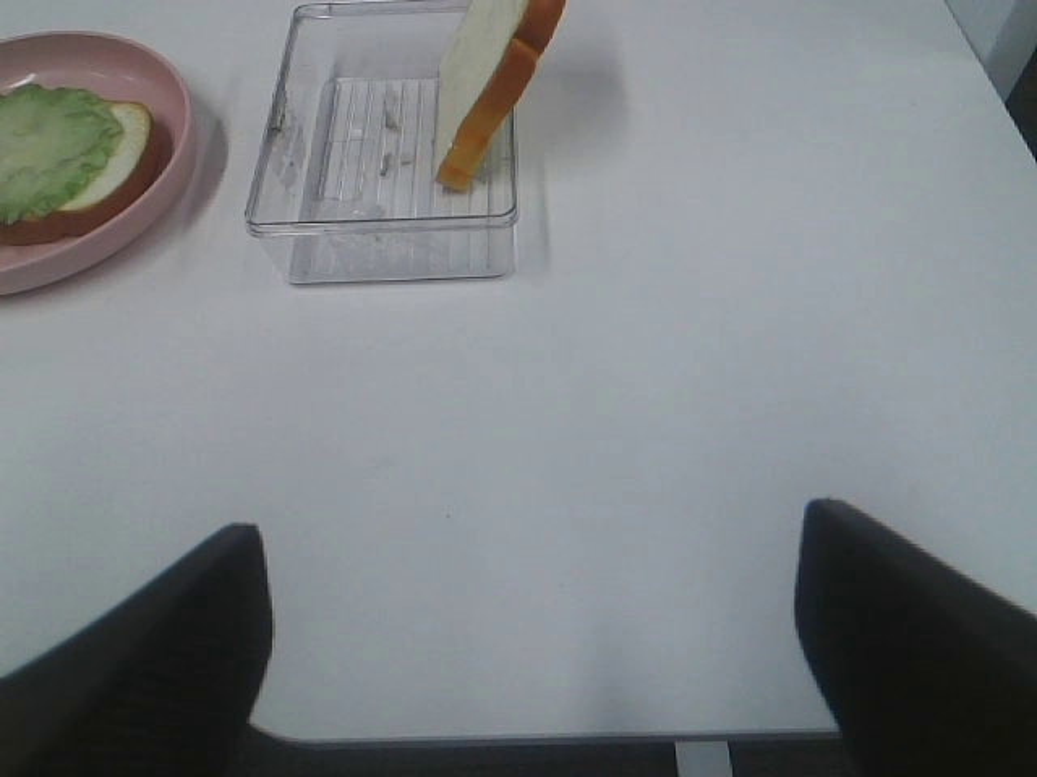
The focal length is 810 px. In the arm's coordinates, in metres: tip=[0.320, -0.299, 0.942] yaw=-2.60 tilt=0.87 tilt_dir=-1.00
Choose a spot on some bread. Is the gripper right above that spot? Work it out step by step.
Bread: pixel (132, 169)
Going straight down, the gripper lands at: (523, 715)
Offset right in the picture ≈ -0.213 m
Offset up in the picture ≈ 0.280 m
Picture right, in the arm's axes = (cos(yaw), sin(yaw)) = (cos(-2.60), sin(-2.60)) = (-0.857, -0.516)
Picture up, in the arm's axes = (-sin(yaw), cos(yaw)) = (0.516, -0.857)
Move = offset right × picture right + offset up × picture up = -0.213 × (-0.857, -0.516) + 0.280 × (0.516, -0.857) = (0.327, -0.130) m
New position = tip + move = (0.320, -0.299) + (0.327, -0.130) = (0.647, -0.429) m
Length of the move = √(0.327² + (-0.130)²) = 0.352 m
Lined up (within 0.02 m)? 0.352 ≥ 0.02, so no
